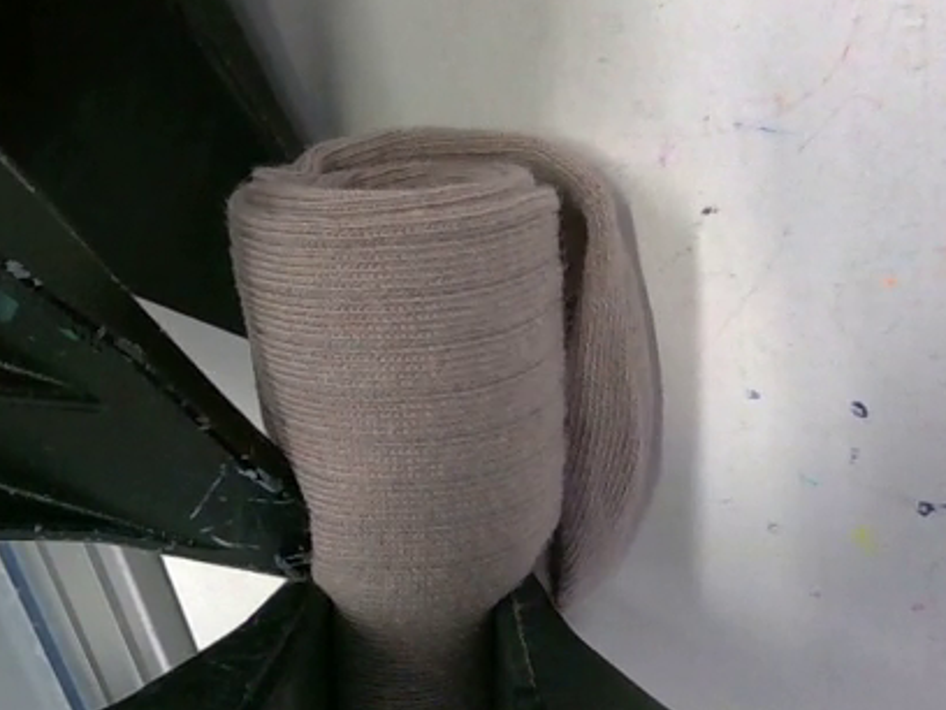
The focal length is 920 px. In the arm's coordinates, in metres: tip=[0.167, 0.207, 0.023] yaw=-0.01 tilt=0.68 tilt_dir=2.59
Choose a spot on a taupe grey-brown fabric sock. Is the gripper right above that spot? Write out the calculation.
Taupe grey-brown fabric sock: pixel (446, 307)
Going straight down, the gripper lands at: (475, 525)
Gap right in the picture ≈ 0.017 m (as if seen from straight overhead; perspective puts the point's pixel left of the landing spot)
Gap up in the picture ≈ 0.056 m
Picture right, in the arm's axes = (cos(yaw), sin(yaw)) = (cos(-0.01), sin(-0.01)) = (1.000, -0.010)
Picture up, in the arm's axes = (-sin(yaw), cos(yaw)) = (0.010, 1.000)
Move = gap right × picture right + gap up × picture up = 0.017 × (1.000, -0.010) + 0.056 × (0.010, 1.000) = (0.018, 0.056) m
Goal = tip + move = (0.167, 0.207) + (0.018, 0.056) = (0.185, 0.263) m
Length of the move = √(0.018² + 0.056²) = 0.059 m
Lined up (within 0.02 m)? 0.059 ≥ 0.02, so no
